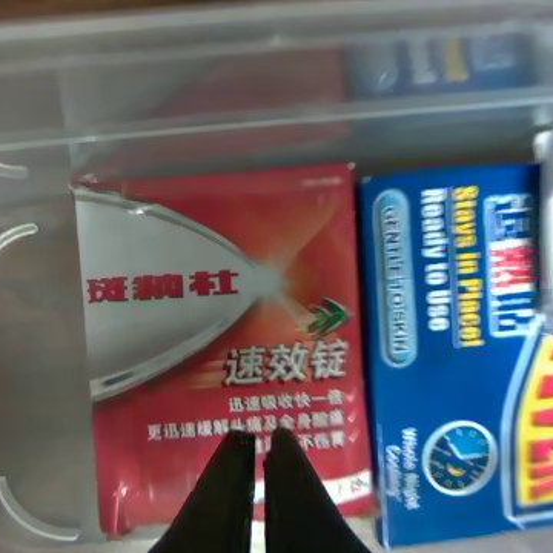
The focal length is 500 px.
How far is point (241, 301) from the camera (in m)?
0.119
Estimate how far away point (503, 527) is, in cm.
13.5
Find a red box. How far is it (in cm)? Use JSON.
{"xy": [200, 307], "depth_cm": 11.9}
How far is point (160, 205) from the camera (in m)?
0.119
